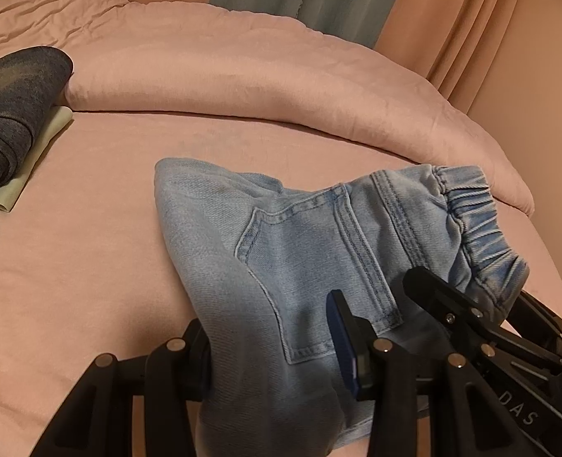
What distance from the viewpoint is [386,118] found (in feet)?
1.135

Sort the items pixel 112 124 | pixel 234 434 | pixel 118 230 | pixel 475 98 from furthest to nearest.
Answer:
pixel 475 98, pixel 112 124, pixel 118 230, pixel 234 434

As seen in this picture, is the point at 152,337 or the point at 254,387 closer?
the point at 254,387

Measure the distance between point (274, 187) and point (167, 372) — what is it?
5.67 inches

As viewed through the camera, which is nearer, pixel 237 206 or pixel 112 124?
pixel 237 206

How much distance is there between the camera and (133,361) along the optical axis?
0.222 ft

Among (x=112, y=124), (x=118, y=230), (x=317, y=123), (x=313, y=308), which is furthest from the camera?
(x=317, y=123)

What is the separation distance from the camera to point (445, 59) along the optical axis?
34.72 inches

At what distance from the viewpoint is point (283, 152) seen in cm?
30.1

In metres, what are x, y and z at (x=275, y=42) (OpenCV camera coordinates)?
(-0.015, -0.449, 0.494)

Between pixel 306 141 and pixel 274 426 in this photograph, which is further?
pixel 306 141

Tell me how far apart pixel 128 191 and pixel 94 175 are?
51mm

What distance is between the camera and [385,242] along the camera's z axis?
13.0 cm

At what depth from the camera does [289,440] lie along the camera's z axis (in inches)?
3.20

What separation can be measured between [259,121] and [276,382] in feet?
1.060

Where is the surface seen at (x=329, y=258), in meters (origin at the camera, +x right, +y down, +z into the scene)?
(0.027, 0.017, 0.140)

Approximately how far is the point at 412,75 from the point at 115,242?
1.142m

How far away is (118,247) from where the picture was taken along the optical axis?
165 millimetres

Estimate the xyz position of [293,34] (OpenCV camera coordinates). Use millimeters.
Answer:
(35, -597, 615)

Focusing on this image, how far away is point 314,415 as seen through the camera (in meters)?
0.092

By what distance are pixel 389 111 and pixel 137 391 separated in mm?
435

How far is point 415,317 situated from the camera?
118 millimetres

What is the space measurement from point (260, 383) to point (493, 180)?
64.2 cm
